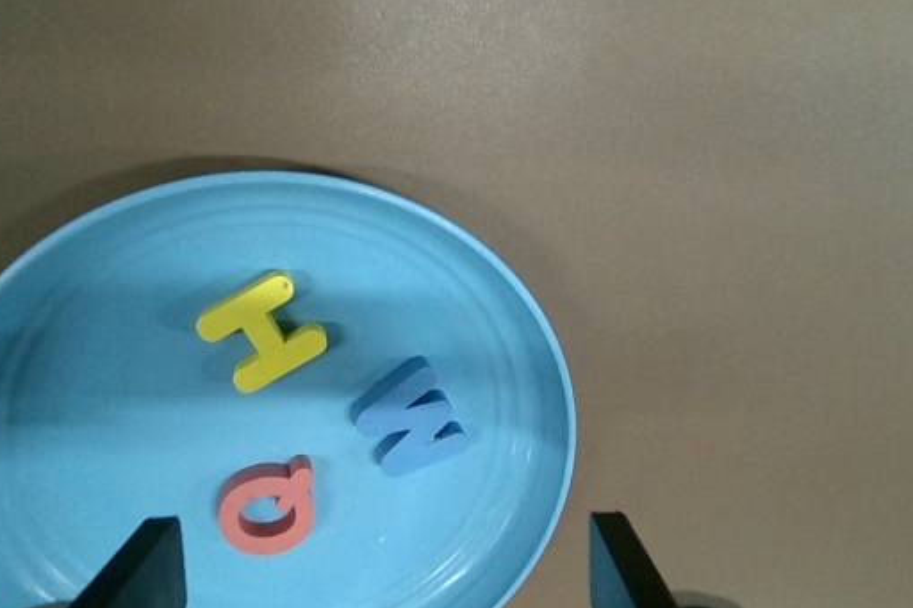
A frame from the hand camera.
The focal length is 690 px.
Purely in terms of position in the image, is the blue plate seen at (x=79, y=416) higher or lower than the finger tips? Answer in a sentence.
In the image, the blue plate seen at (x=79, y=416) appears higher than the finger tips.
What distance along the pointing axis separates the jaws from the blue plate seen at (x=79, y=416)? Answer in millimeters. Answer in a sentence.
Looking down the gripper's axis, the fingertips are behind the blue plate seen at (x=79, y=416) by 54 mm.
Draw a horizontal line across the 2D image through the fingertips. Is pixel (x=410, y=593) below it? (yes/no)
Yes.
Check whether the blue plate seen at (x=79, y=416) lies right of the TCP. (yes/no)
no
